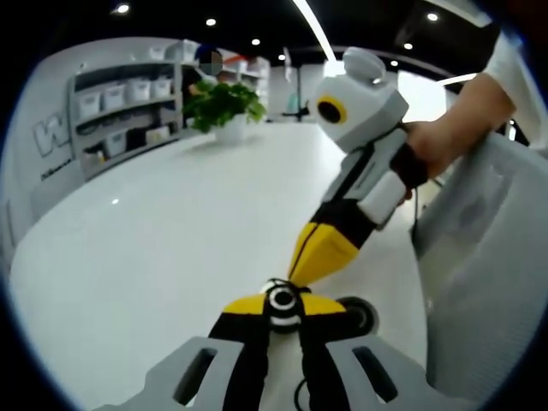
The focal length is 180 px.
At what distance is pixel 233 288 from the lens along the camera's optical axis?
0.15 metres

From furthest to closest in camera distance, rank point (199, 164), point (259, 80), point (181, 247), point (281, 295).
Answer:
point (259, 80) → point (199, 164) → point (181, 247) → point (281, 295)

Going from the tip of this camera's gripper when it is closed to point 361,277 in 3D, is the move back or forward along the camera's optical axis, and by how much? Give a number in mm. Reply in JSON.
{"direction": "forward", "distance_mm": 39}

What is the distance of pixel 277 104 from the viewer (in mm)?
4377

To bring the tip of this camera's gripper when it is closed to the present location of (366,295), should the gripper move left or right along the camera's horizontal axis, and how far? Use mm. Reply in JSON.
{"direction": "right", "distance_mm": 75}

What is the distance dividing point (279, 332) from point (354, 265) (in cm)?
10.1

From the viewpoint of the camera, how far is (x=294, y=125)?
1.43 meters

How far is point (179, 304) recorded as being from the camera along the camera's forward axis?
0.13m

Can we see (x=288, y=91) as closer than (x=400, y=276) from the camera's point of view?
No

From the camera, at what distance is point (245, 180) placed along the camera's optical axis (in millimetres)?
364

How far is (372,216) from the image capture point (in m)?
0.11

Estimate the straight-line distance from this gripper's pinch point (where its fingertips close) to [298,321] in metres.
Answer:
0.02

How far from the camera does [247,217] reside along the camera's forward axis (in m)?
0.25

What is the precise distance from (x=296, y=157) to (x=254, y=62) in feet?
13.73

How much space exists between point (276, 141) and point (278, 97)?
452.0 cm

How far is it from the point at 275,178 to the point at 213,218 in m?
0.17

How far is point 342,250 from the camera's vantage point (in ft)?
0.38

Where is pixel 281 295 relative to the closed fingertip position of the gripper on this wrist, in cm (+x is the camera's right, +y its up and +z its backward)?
(-0.2, -0.4, -0.8)

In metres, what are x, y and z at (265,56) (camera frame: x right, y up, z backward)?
(-0.362, 3.958, -3.414)

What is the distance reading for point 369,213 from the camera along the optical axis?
109 mm

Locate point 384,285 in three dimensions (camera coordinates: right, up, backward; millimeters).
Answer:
(101, -72, -143)

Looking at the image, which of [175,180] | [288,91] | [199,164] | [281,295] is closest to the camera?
[281,295]

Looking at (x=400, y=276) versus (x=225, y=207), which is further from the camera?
(x=225, y=207)

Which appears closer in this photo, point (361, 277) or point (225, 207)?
point (361, 277)

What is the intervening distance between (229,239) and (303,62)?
564.4 cm

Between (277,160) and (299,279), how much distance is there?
404 mm

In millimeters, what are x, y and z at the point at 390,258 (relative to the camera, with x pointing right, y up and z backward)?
(124, -53, -172)
